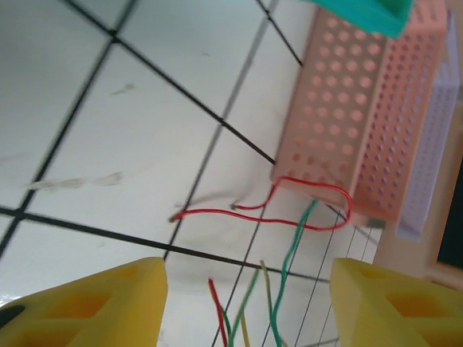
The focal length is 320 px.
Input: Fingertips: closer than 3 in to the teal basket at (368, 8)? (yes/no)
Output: No.
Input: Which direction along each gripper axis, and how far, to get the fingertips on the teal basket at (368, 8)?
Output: Right: 2.3 in, up: 2.7 in, forward: 4.0 in.
